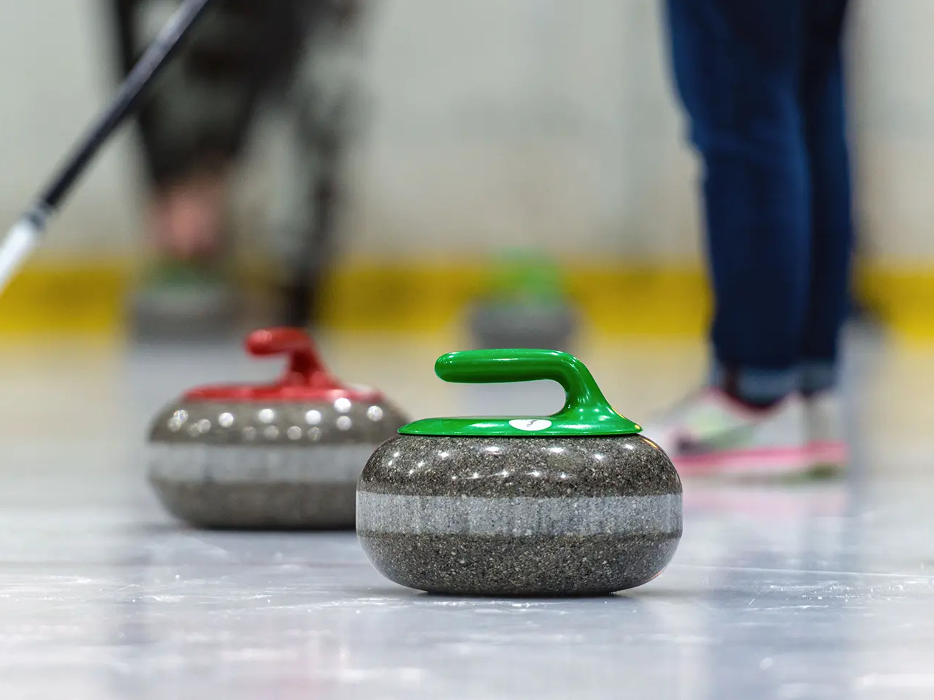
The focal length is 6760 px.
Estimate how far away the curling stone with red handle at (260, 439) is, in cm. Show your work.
Opposite edges: (151, 422), (407, 422)
True span ~ 32.1 cm
Span in the image = 407 - 151 = 256 px
Distance = focal length * true span / span in the image = 6760 * 32.1 / 256 = 847.6 cm
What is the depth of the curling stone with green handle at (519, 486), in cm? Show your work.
Opposite edges: (356, 486), (682, 486)
True span ~ 38.2 cm
Span in the image = 682 - 356 = 326 px
Distance = focal length * true span / span in the image = 6760 * 38.2 / 326 = 792.1 cm
